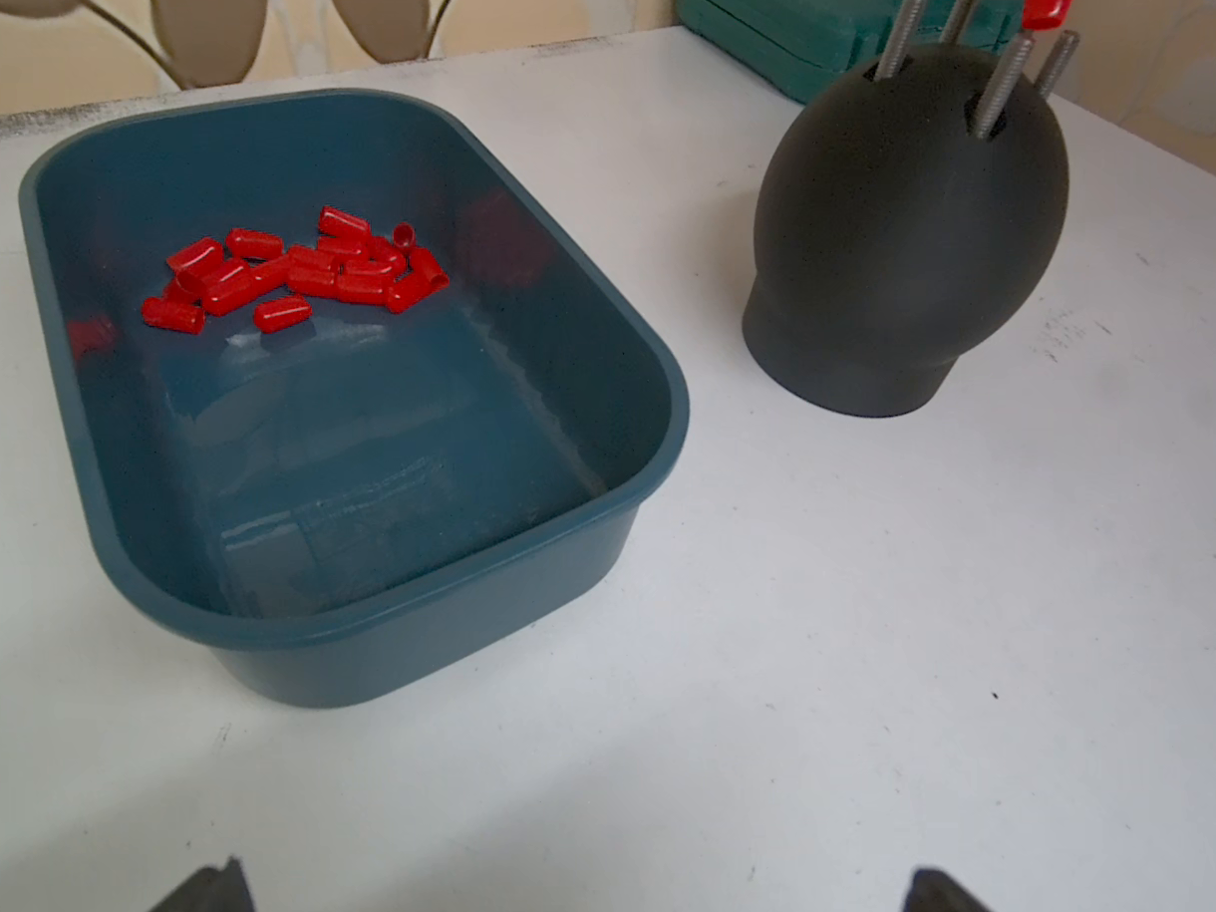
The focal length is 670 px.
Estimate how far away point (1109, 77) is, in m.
0.58
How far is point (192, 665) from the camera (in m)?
0.21
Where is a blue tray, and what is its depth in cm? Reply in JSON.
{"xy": [359, 487], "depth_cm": 25.1}
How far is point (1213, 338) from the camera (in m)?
0.37
